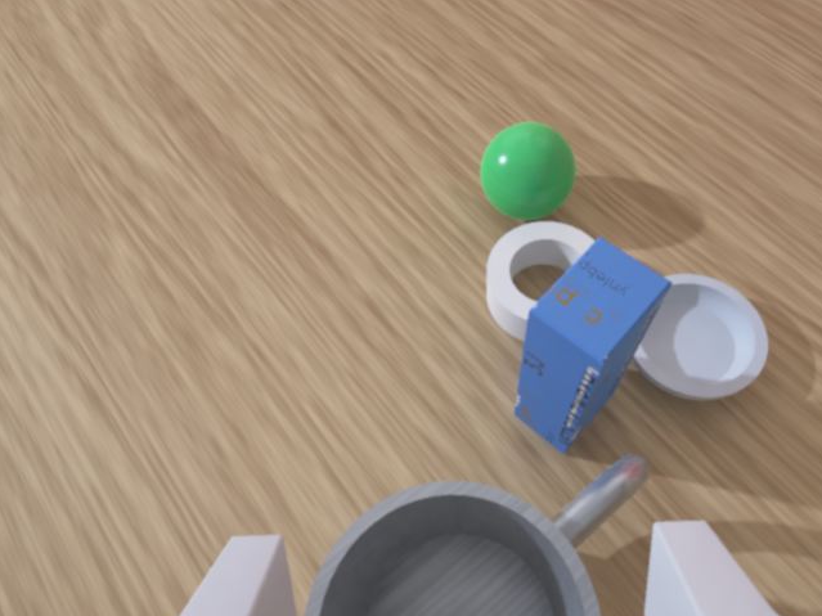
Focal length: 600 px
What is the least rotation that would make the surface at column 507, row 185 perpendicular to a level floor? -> approx. 26°
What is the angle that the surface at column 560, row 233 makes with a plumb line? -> approx. 89°
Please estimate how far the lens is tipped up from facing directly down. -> approx. 31°
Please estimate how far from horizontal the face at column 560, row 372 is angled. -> approx. 90°
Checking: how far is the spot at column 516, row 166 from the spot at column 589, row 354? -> approx. 12.0 cm
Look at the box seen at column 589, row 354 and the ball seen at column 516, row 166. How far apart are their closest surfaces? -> approx. 6.3 cm
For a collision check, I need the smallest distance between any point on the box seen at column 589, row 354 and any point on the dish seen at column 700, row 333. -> approx. 1.1 cm
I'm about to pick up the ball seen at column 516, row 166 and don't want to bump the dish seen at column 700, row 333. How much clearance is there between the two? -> approx. 5.2 cm
